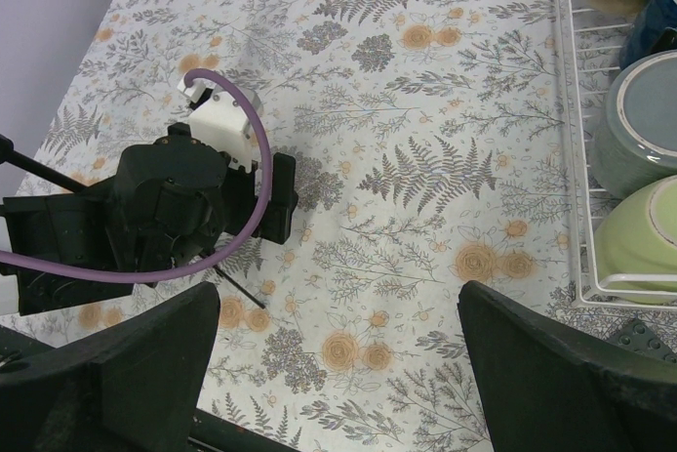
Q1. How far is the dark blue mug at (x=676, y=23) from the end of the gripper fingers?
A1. 38.0 cm

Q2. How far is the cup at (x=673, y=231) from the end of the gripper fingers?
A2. 24.4 cm

